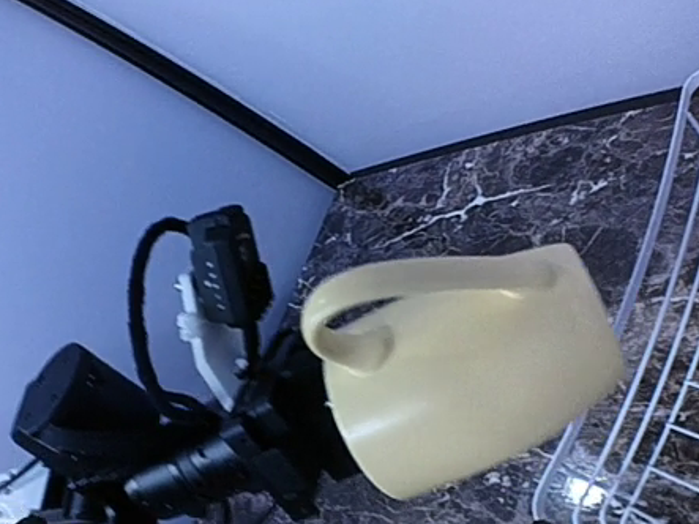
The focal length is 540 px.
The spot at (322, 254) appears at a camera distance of 34 inches.
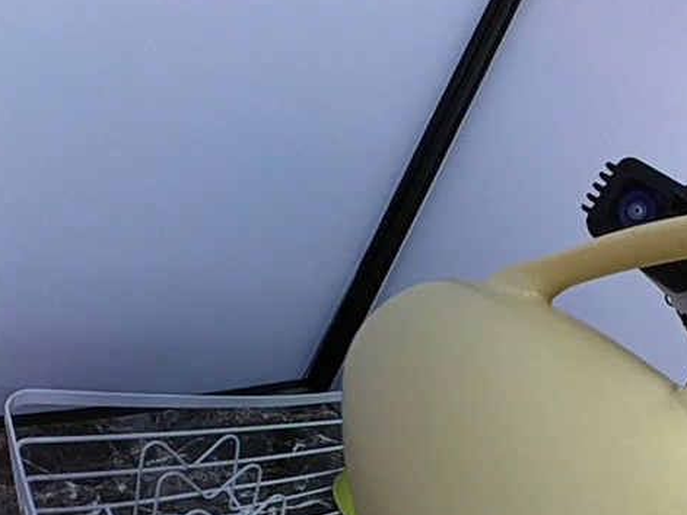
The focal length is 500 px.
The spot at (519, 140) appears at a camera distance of 24 inches.
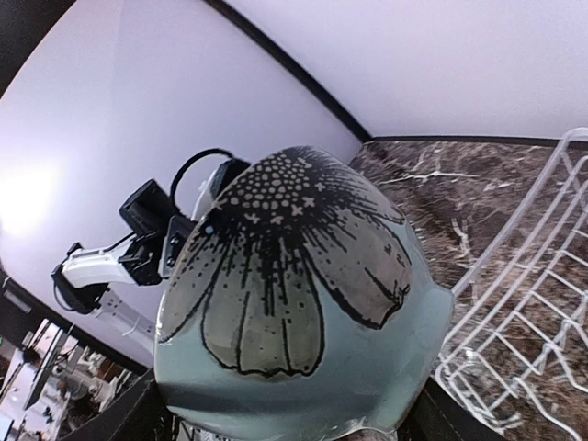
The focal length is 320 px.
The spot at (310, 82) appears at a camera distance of 33 inches.
